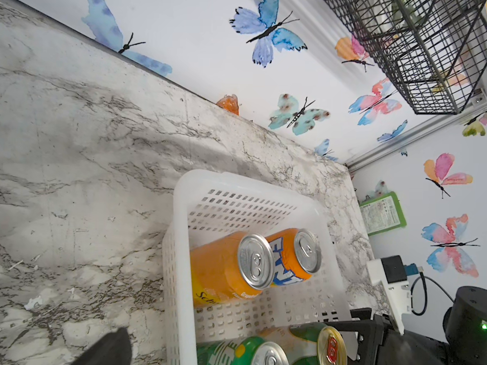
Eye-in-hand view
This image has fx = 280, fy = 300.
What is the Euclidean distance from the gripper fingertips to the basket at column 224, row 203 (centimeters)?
25 cm.
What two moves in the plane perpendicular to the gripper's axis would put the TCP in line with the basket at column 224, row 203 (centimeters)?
Left: 4 cm; down: 8 cm.
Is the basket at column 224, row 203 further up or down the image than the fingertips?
Up.
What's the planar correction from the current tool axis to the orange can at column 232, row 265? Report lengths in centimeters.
Left: 2 cm; down: 9 cm.
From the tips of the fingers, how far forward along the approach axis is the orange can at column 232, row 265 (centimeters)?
14 cm.
